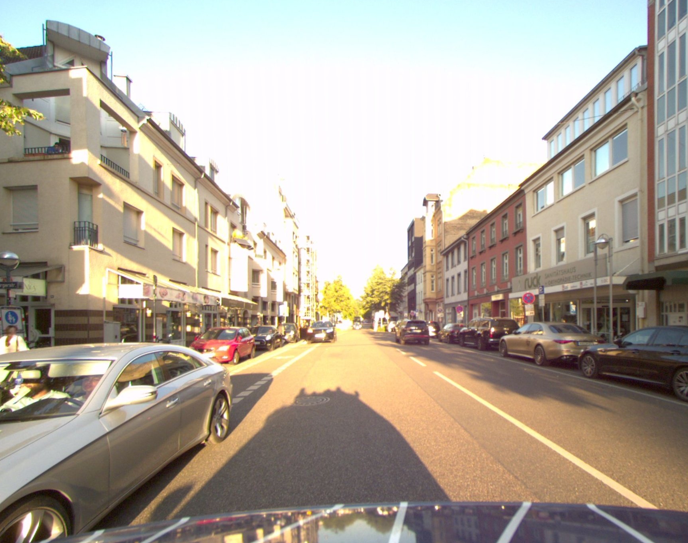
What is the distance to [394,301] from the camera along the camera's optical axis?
56069 millimetres

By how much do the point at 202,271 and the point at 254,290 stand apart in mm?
11655

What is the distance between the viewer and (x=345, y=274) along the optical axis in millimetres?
68491

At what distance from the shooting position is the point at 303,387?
29.8ft

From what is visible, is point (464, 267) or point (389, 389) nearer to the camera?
point (389, 389)

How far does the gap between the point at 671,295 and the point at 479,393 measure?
29.7 ft

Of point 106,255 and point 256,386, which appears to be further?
point 106,255

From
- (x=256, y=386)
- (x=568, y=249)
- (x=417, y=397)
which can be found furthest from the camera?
(x=568, y=249)

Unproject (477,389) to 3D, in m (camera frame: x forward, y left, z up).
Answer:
(7.73, -3.08, -2.69)

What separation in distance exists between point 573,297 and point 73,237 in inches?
797

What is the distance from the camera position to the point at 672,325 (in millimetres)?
10548

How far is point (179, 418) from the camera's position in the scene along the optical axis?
3873 mm

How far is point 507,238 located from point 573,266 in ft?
33.7

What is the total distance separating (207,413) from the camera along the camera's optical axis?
4.55 m

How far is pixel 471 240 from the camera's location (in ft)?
109

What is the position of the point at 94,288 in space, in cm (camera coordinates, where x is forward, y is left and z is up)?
(1479, 868, -75)

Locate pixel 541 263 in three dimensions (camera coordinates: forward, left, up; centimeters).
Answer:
(1952, -1142, 50)

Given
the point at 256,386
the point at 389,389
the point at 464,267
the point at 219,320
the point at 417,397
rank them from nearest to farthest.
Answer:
the point at 417,397, the point at 389,389, the point at 256,386, the point at 219,320, the point at 464,267

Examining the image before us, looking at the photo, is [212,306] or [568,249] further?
[212,306]

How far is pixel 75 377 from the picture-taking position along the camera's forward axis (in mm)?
3403

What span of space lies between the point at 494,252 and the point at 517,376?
19.5m

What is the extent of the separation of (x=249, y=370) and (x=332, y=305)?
43124mm

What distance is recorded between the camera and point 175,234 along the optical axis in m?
21.7
